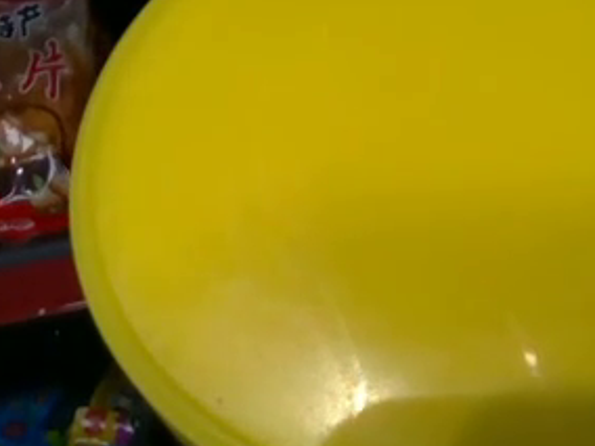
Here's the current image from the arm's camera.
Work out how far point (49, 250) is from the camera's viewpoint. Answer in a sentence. The photo places point (49, 250) at a depth of 19.5 inches.
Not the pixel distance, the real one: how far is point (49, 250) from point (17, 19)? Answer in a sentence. The 3D distance between point (49, 250) and point (17, 19) comes to 7.9 inches.
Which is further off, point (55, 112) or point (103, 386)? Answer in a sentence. Of the two, point (55, 112) and point (103, 386), the farther is point (103, 386).
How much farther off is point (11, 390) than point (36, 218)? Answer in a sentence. How much farther point (11, 390) is than point (36, 218) from the camera: 18.0 inches.
